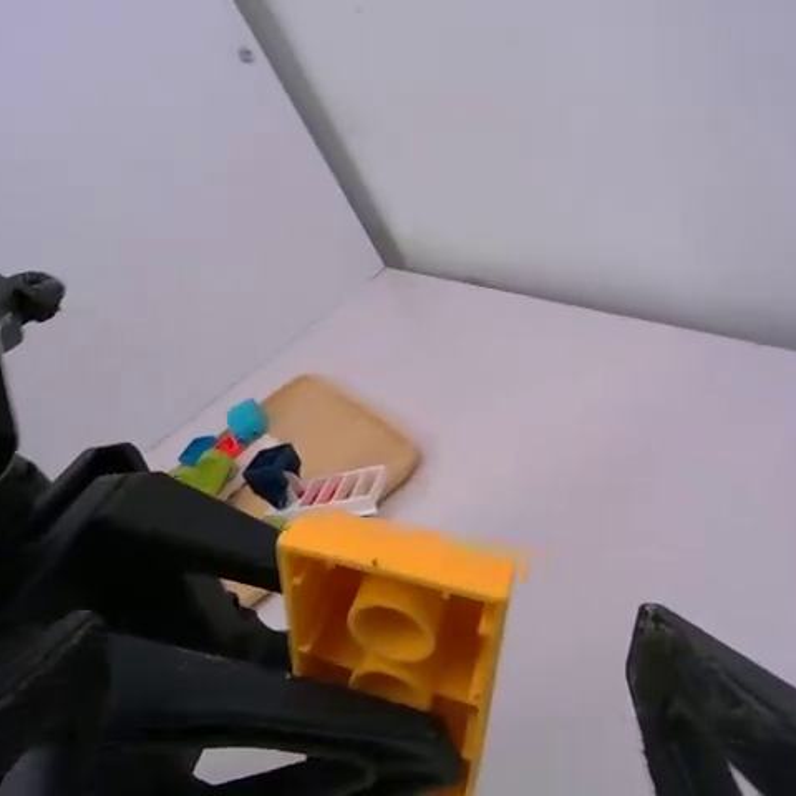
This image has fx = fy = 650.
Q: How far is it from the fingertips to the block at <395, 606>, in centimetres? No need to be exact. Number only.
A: 1
